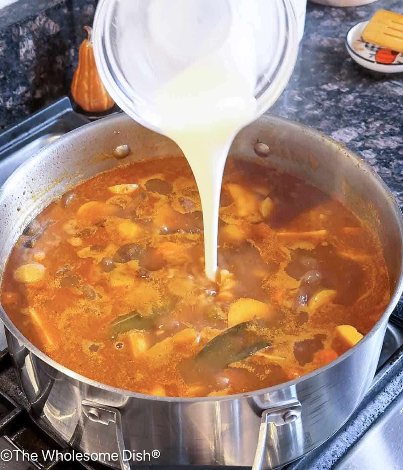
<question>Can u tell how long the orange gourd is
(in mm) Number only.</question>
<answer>83</answer>
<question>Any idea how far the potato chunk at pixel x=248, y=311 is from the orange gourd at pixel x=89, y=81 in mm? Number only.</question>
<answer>293</answer>
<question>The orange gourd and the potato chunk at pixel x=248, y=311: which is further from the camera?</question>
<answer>orange gourd</answer>
